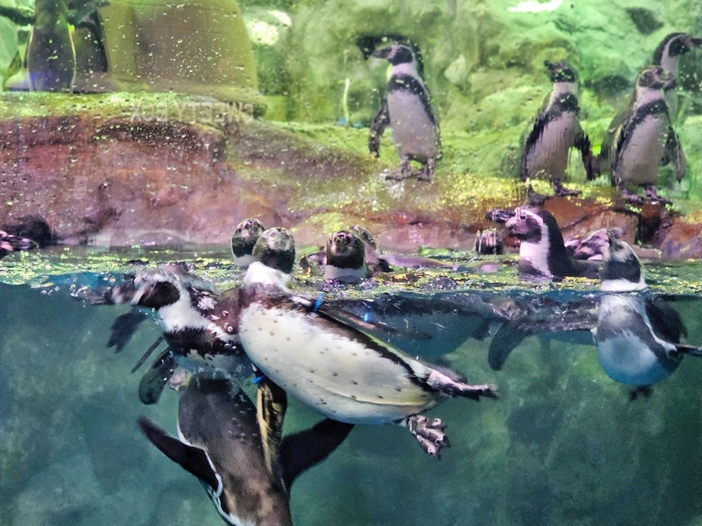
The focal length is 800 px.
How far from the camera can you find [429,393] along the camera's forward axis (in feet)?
12.6

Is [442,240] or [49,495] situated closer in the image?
[49,495]

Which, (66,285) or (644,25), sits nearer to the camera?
(66,285)

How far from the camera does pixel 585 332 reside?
5.19 meters

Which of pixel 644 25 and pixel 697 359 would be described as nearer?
pixel 697 359

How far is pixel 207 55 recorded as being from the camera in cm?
671

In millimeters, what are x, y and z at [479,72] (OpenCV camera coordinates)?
(1134, -1681, 7191)

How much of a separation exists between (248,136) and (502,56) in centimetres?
238

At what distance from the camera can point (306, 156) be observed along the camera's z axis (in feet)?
21.8

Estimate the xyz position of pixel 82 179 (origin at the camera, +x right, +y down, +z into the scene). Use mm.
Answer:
(-2098, -656, 6277)

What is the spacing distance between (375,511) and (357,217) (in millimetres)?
2307

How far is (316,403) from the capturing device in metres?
3.87

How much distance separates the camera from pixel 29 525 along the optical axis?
5169 mm

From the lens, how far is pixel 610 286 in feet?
16.5

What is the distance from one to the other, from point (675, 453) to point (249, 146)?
3.94m

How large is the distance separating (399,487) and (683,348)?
1.98 m

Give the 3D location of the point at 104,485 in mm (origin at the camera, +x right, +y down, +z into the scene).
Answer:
(-1672, 1507, 5385)

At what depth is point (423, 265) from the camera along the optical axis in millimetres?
5560

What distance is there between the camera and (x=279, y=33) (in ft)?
23.0

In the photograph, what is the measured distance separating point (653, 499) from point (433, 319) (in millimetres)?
1974

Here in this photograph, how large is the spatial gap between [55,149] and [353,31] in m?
2.70
